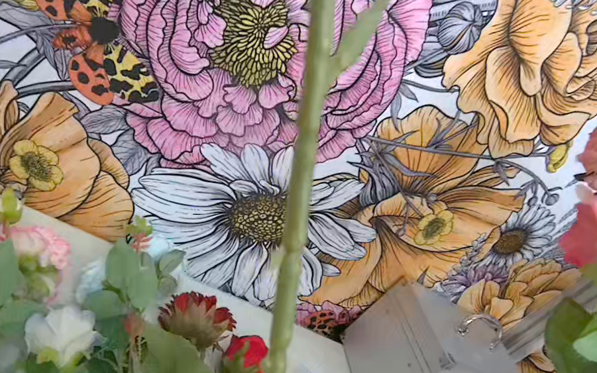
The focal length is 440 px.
lens-to-spot at pixel (x=496, y=54) distance: 54.4 cm
distance camera to the spot at pixel (x=188, y=227): 59.2 cm
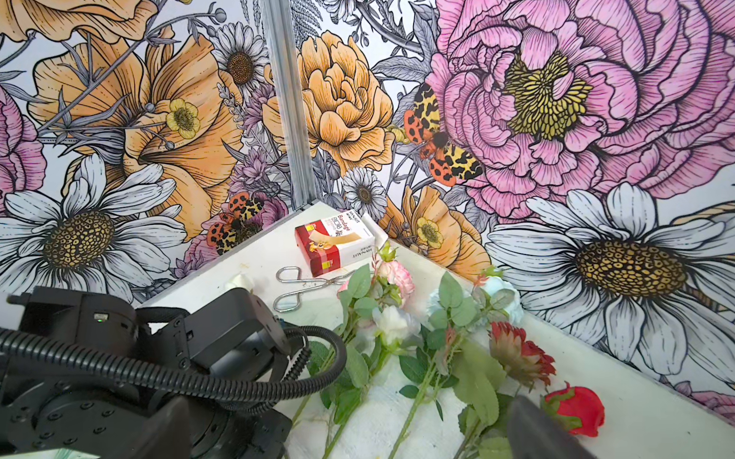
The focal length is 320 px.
lens-to-spot at pixel (x=61, y=7) distance: 37.8 cm
distance camera to the spot at pixel (x=125, y=428): 18.2 cm
